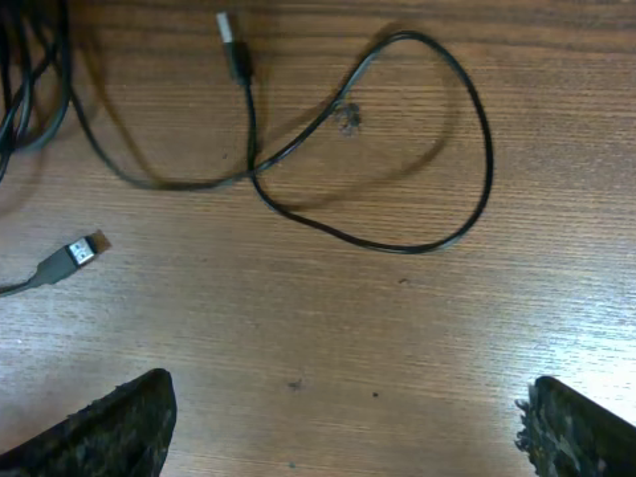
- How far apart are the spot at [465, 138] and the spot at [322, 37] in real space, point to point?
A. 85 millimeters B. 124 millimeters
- A
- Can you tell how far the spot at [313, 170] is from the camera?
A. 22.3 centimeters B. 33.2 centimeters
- A
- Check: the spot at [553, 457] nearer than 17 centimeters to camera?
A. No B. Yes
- B
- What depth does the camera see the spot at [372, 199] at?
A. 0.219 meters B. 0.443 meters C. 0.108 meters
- A
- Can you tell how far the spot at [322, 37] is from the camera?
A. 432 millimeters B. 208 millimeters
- B
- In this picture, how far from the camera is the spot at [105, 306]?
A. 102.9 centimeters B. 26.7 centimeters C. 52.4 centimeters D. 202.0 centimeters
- B
